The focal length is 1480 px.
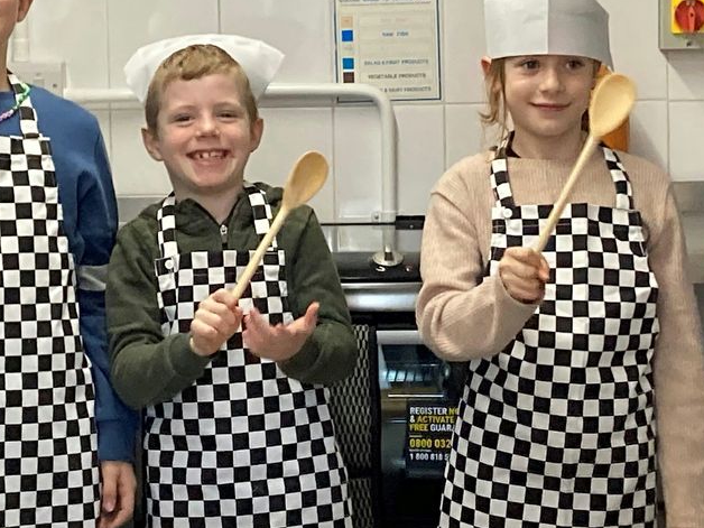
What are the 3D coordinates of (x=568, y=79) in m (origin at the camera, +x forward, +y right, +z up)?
(1.63, 0.24, 0.21)

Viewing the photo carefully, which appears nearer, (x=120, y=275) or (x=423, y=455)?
(x=120, y=275)

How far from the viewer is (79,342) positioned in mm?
1606

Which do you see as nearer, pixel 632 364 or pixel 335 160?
pixel 632 364

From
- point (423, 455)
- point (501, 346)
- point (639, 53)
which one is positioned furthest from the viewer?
point (639, 53)

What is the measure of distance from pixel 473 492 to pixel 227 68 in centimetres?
54

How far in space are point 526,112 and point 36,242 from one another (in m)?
0.55

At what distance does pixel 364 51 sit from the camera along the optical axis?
249 centimetres

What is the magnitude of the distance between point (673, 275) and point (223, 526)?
56 cm

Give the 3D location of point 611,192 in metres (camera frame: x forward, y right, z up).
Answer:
(1.65, 0.29, 0.08)

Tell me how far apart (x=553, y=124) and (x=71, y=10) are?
1149mm

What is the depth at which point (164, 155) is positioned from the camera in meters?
1.63

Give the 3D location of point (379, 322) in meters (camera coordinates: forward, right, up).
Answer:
(2.00, 0.04, -0.08)

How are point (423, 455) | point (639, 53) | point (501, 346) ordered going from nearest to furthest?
point (501, 346) < point (423, 455) < point (639, 53)

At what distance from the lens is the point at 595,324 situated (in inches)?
62.7

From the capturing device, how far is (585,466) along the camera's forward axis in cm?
161

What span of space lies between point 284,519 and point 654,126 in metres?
1.20

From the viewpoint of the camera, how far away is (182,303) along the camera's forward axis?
160 centimetres

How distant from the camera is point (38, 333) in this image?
5.15 feet

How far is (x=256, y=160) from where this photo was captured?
253 cm

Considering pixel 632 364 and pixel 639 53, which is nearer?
pixel 632 364

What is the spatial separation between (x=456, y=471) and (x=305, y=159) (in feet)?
1.45

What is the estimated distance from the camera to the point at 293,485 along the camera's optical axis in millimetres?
1596
